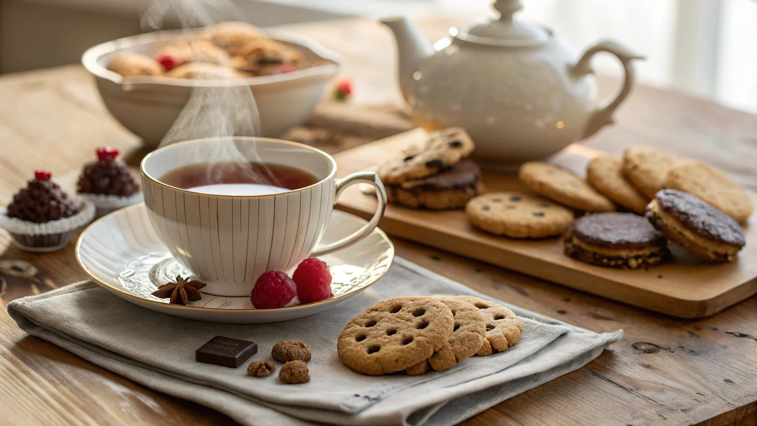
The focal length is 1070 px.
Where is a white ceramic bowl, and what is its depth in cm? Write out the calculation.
Pixel: (172, 93)
Edges: (97, 86), (327, 84)
Span in the image = √((327 − 97)² + (86 − 84)²) = 230 px
Physical span ≈ 15.6 cm
Distance = focal length × physical span / span in the image = 1070 × 15.6 / 230 = 72.6 cm
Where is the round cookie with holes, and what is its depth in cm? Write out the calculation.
Pixel: (394, 335)
Edges: (338, 353), (452, 315)
Span in the image = √((452 − 338)² + (353 − 315)²) = 120 px
Physical span ≈ 5.3 cm
Distance = focal length × physical span / span in the image = 1070 × 5.3 / 120 = 47.3 cm
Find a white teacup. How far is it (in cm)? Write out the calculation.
Pixel: (248, 219)
Edges: (147, 214), (384, 207)
Span in the image = √((384 − 147)² + (214 − 207)²) = 237 px
Physical span ≈ 11.4 cm
Distance = focal length × physical span / span in the image = 1070 × 11.4 / 237 = 51.5 cm
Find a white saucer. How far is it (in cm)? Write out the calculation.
Pixel: (155, 266)
Edges: (78, 259), (382, 273)
Span in the image = √((382 − 78)² + (273 − 259)²) = 304 px
Physical span ≈ 15.5 cm
Distance = focal length × physical span / span in the image = 1070 × 15.5 / 304 = 54.6 cm
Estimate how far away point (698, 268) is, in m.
0.57
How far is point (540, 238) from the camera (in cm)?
60.2
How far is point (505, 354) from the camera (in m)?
0.48
